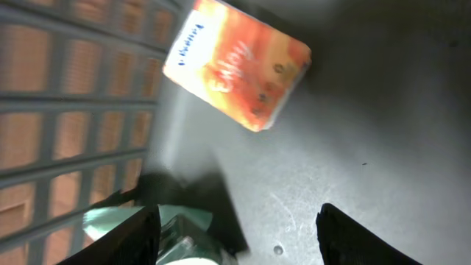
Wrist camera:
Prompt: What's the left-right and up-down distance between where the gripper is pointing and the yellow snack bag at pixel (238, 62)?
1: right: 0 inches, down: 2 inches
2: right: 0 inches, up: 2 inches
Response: 2

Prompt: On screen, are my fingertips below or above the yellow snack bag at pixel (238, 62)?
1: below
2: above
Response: 1

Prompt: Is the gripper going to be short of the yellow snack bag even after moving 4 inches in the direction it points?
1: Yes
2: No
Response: 2

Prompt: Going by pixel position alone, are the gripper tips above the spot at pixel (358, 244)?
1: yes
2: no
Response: 1

